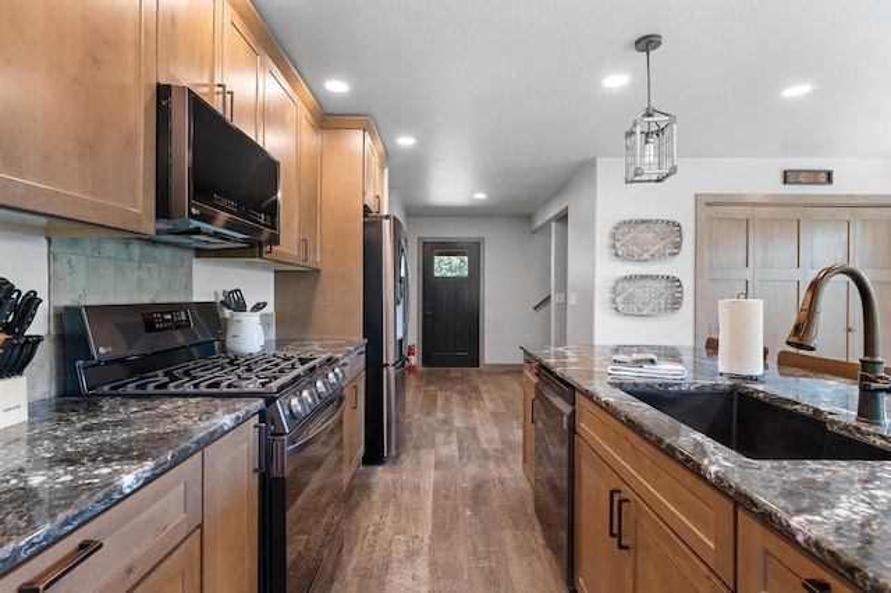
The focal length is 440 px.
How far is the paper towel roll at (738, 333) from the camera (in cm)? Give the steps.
Edges: (741, 298), (741, 377)
Actual span ≈ 27.6 cm
Span in the image = 377 - 298 = 79 px
Distance from the camera = focal length × actual span / span in the image = 440 × 27.6 / 79 = 153.7 cm
